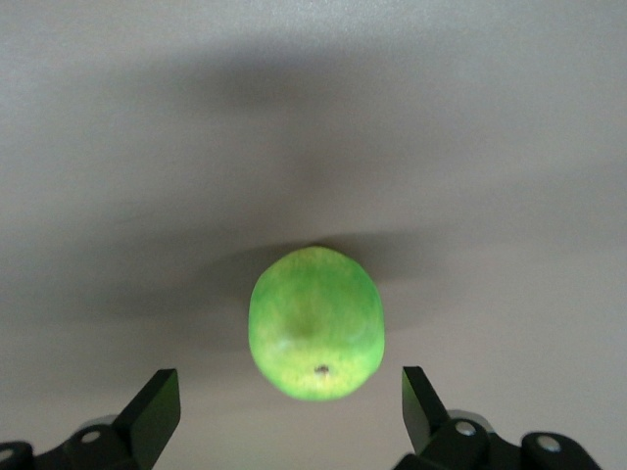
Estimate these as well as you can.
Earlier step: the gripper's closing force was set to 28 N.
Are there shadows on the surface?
Yes, soft dark ones.
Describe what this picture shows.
A round green fruit, possibly an apple, rests on a plain grey surface, with two black gripper fingers reaching in from the bottom corners.
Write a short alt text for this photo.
A green fruit on a grey surface in front of an open black gripper.
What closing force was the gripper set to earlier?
28 N
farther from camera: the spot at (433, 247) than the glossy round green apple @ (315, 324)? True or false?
True.
